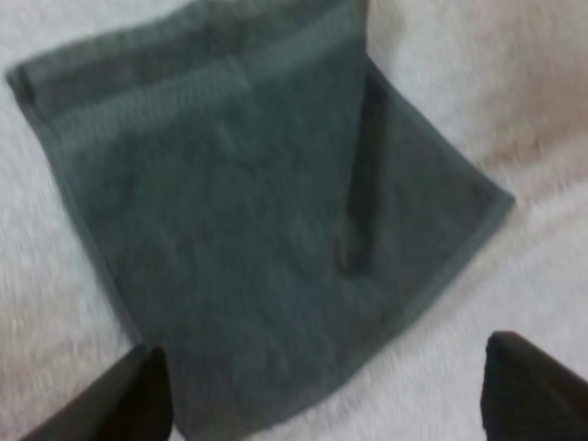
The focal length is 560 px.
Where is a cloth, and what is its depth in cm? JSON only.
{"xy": [480, 64], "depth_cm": 46.6}
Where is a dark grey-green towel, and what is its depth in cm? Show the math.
Position in the image: (270, 211)
Edges: (97, 270), (410, 106)
Apparent size = √((410 - 97)² + (270 - 106)²) = 353 px
True size ≈ 25.8 cm
Distance from the camera = focal length × true size / apparent size = 560 × 25.8 / 353 = 40.9 cm
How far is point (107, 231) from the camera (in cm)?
35.4
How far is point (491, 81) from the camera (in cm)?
46.5
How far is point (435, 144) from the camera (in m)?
0.43
